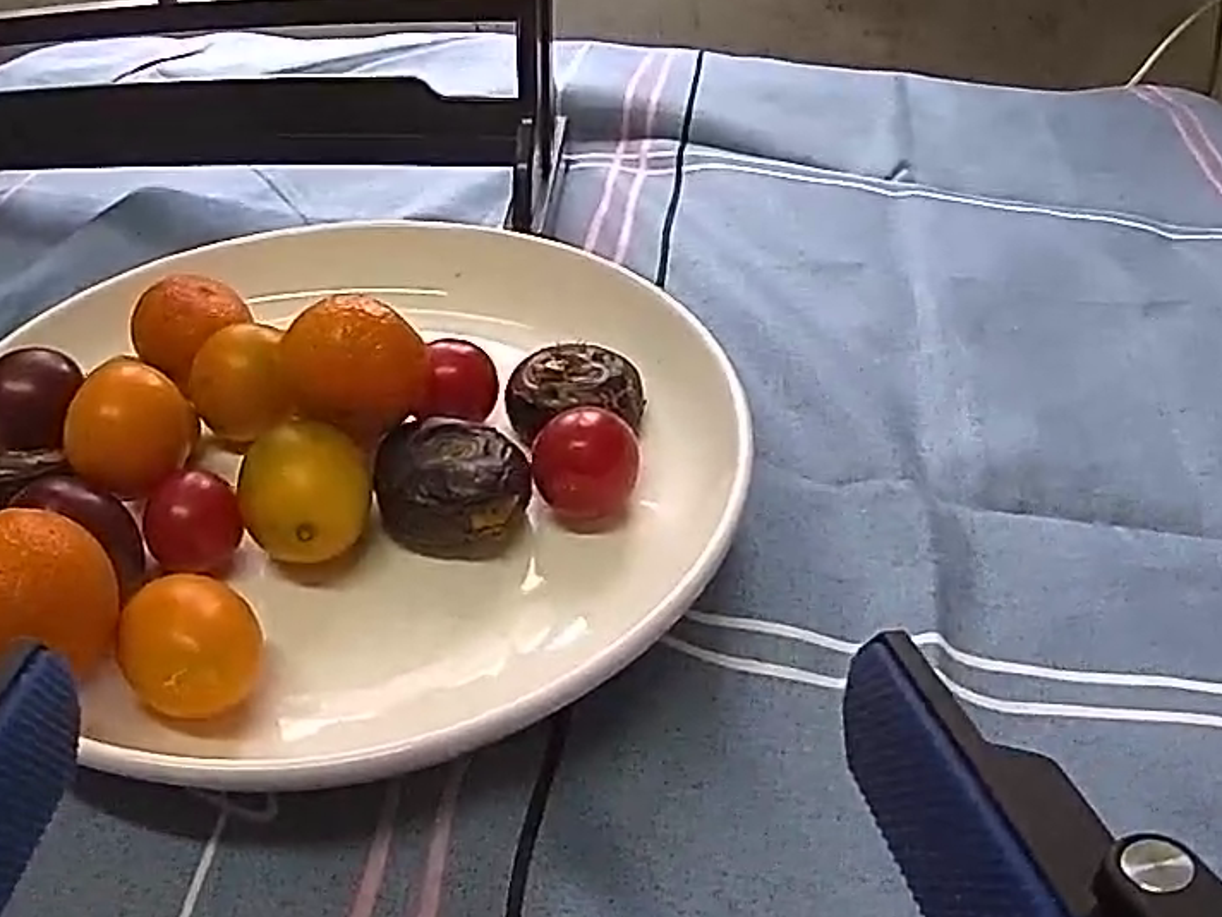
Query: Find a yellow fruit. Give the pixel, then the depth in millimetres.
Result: (x=306, y=493), 271mm
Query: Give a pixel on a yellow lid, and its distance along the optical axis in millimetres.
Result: Not in frame.
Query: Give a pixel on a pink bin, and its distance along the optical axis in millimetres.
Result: Not found.
